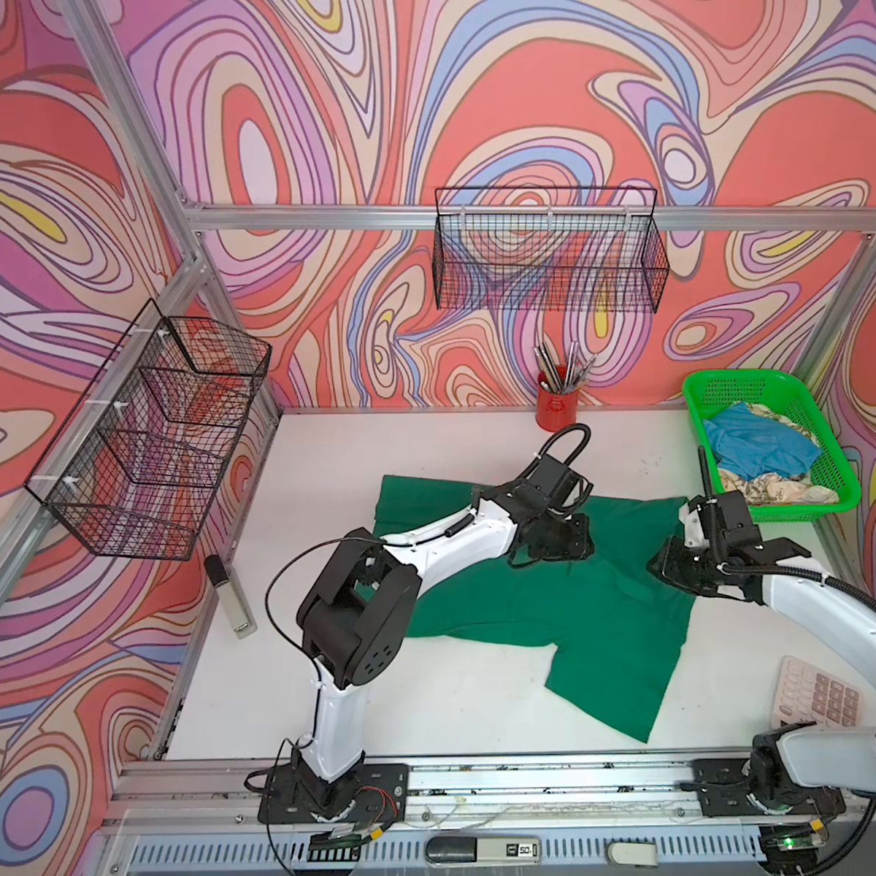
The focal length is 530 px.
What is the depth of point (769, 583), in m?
0.608
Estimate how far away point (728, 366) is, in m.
1.214
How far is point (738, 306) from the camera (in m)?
1.089
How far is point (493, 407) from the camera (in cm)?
128.1
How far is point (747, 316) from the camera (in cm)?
111.4
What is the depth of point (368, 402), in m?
1.271
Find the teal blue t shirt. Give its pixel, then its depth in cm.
(745, 442), 111.0 cm
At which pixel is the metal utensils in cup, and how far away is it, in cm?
(559, 379), 117.6 cm
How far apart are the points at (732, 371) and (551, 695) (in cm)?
81.0
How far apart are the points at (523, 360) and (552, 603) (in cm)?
54.5
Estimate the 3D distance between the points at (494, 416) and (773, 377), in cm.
63.7
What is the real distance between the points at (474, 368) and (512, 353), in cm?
9.3
